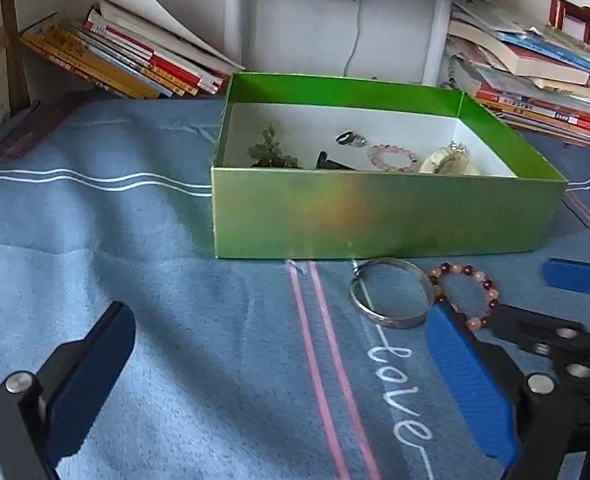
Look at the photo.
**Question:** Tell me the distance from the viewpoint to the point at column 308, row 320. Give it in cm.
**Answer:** 23.1 centimeters.

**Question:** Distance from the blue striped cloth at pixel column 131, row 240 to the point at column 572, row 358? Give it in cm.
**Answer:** 28.1 centimeters.

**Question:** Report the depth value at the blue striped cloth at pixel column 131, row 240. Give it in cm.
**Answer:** 26.7 centimeters.

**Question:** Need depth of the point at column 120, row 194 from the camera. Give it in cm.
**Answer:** 30.7 centimeters.

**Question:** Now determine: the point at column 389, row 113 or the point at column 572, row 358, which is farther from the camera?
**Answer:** The point at column 389, row 113.

